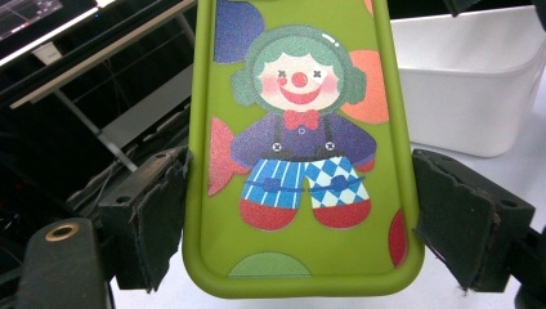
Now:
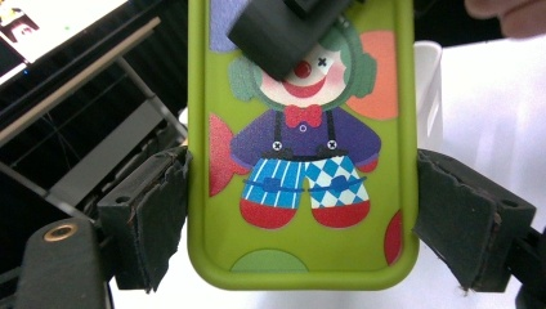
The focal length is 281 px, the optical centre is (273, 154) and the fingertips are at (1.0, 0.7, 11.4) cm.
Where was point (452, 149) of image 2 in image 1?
[540, 121]
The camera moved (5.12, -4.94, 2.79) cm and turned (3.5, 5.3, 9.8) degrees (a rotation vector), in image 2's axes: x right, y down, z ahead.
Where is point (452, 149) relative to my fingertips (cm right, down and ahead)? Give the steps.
Match in image 1: (540, 121)
Lens distortion: small
Without the rotation = (540, 121) rotated by (-3.5, -5.3, -9.8) degrees = (485, 101)
Disparity in y = 101 − 149 = -48 px
Pixels from centre = 101 − 154 = -53 px
Depth = (focal length × move down − pixels from centre × move ahead) ÷ disparity = (281 × (-4.94) − (-53) × 2.79) ÷ (-48) = (-1388.14 − (-147.87)) ÷ (-48) = -1240.27 ÷ (-48) = 25.8 cm
Right of the camera ≈ 16.7 cm
Down from the camera ≈ -0.5 cm
Offset = (right, down, depth) − fingertips = (16.7, -0.5, 25.8) − (1.0, 0.7, 11.4) = (15.7, -1.2, 14.4) cm
Between the fingers? no
